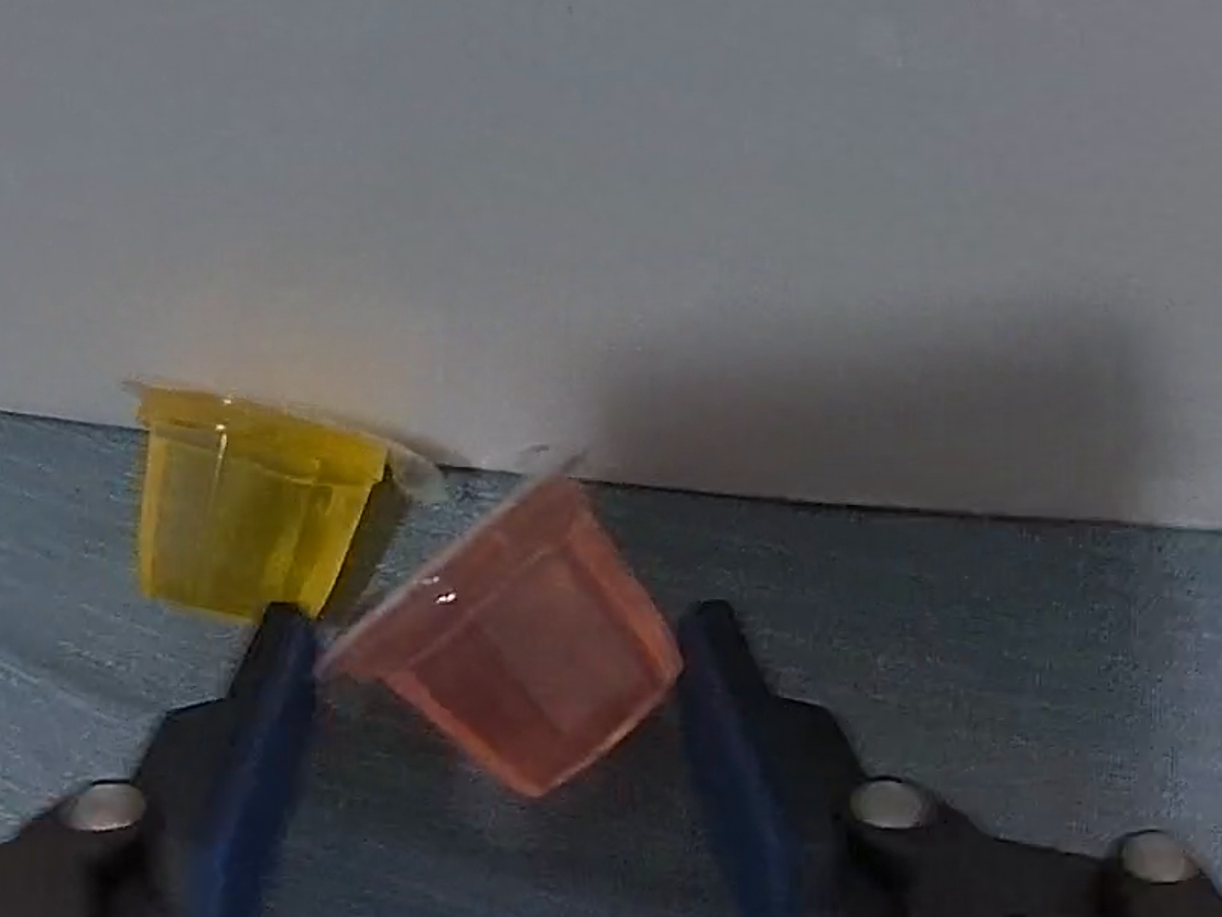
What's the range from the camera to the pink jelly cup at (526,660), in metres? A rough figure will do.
About 0.11 metres.
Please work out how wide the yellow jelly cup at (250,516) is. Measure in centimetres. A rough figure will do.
About 3 centimetres.
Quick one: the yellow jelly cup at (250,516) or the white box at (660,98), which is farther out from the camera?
The yellow jelly cup.
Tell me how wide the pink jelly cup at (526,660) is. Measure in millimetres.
About 31 millimetres.
